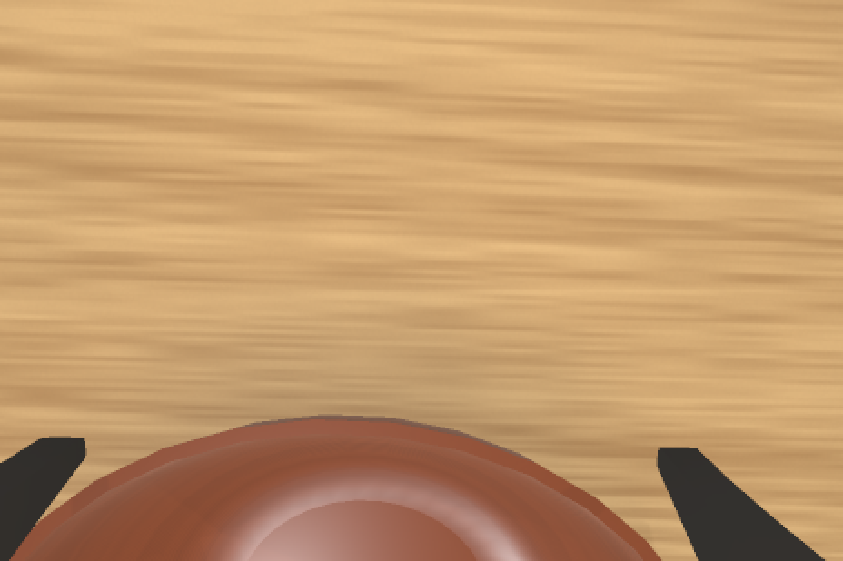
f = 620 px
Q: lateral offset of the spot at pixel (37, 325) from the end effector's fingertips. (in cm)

left 8.9

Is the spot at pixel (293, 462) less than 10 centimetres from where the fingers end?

yep

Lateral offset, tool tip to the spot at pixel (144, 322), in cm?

left 6.2

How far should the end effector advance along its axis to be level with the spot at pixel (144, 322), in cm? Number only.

4.8

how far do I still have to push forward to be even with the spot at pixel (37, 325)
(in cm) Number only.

4.8

